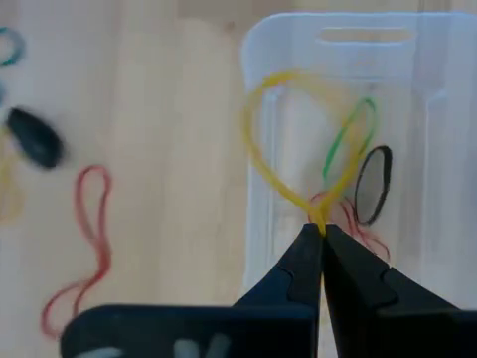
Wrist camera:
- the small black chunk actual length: 5.2 cm
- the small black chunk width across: 2.7 cm
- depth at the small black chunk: 25.0 cm
